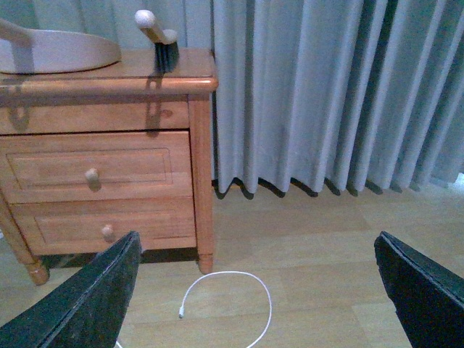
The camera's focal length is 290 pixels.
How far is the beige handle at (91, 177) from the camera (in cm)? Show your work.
Physical size ≈ 4.3 cm
Opposite edges: (89, 169), (96, 190)
Size in pixels = √((96 − 89)² + (190 − 169)²) = 22 px
Depth = focal length × physical size / size in pixels = 290 × 4.3 / 22 = 56.7 cm
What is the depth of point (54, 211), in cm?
58.9
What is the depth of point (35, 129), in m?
0.517
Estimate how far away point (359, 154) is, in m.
1.002
